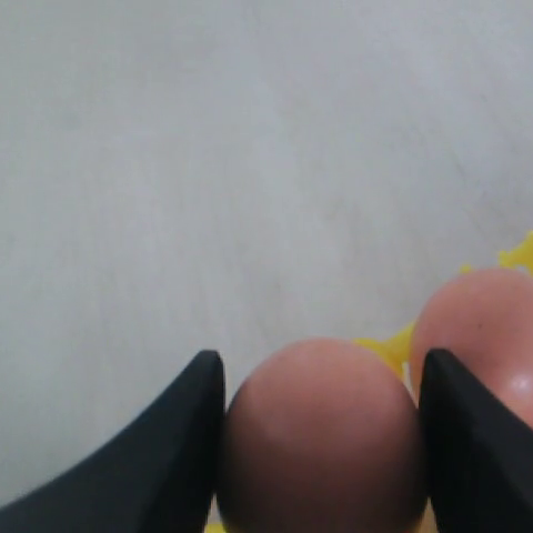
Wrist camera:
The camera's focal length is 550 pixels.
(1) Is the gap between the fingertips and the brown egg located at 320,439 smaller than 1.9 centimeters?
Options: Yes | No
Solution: No
